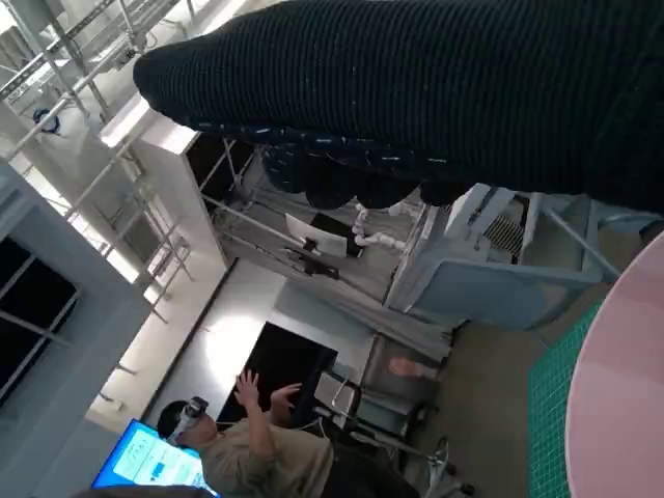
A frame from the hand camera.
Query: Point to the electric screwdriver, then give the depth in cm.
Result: not in view
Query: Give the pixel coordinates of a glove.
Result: (437, 93)
